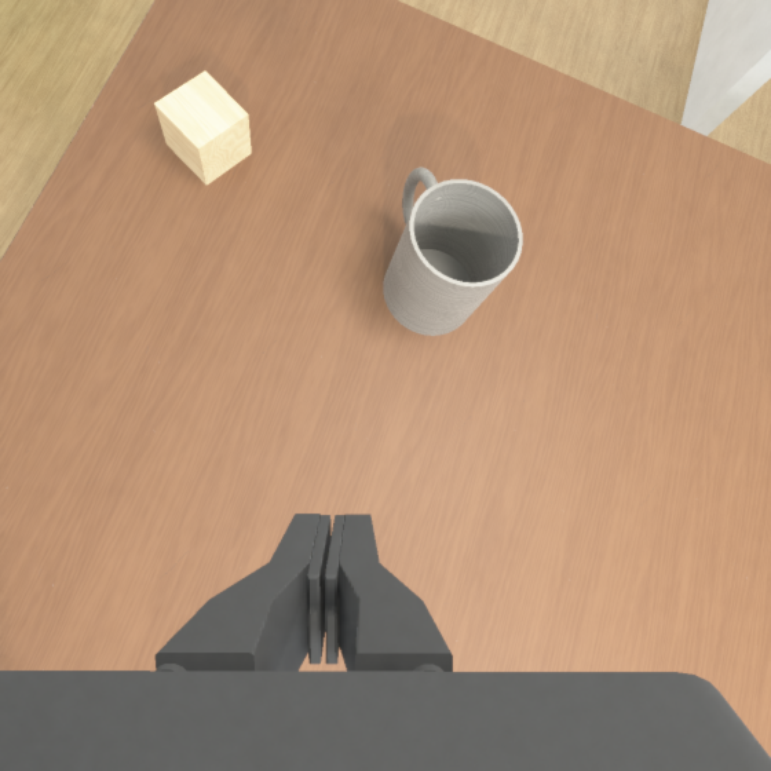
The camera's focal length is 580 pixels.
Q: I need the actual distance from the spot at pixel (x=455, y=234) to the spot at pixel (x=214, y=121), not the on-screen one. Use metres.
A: 0.220
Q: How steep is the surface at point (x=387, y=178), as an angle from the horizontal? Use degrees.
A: 0
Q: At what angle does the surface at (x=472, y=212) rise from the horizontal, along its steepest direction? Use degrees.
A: 90
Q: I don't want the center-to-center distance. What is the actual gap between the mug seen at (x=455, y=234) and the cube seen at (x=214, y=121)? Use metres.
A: 0.142
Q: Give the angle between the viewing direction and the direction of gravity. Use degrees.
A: 17
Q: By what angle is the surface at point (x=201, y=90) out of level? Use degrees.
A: 0
